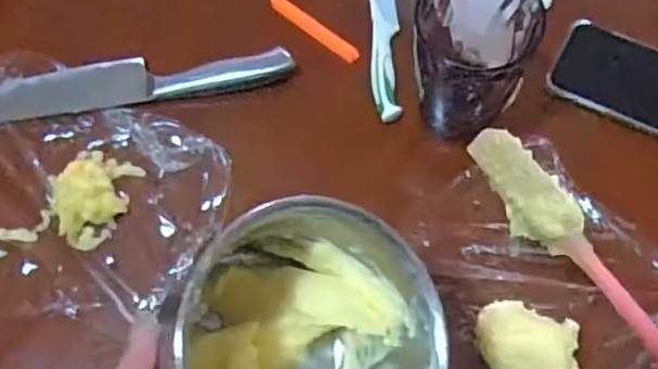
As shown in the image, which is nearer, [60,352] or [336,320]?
[336,320]

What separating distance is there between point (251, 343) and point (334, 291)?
5.5 cm

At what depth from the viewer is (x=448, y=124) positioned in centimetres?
54.2

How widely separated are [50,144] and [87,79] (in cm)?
6.5

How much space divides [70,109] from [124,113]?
4.9 centimetres

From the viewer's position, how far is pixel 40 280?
0.532 m

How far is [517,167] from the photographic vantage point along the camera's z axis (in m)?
0.388

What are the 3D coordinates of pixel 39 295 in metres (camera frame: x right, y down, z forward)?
(-0.229, 0.088, 0.527)

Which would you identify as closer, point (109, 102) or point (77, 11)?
point (109, 102)

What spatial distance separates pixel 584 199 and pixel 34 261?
0.445 metres

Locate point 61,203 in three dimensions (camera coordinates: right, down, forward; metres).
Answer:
(-0.217, 0.015, 0.540)

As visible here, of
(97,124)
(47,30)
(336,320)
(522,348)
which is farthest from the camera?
(47,30)

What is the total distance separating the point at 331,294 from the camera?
0.377 meters

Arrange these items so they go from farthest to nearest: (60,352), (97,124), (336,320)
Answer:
1. (97,124)
2. (60,352)
3. (336,320)

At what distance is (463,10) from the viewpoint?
521mm

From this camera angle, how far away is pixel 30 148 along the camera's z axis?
0.569m

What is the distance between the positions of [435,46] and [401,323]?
258mm

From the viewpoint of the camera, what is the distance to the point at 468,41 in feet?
1.726

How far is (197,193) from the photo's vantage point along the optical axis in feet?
1.813

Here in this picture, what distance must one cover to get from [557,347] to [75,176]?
388 millimetres

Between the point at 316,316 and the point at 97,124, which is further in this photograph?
the point at 97,124

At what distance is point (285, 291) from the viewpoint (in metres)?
0.378

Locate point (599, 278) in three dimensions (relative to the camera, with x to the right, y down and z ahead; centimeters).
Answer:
(15.5, 5.4, 38.3)
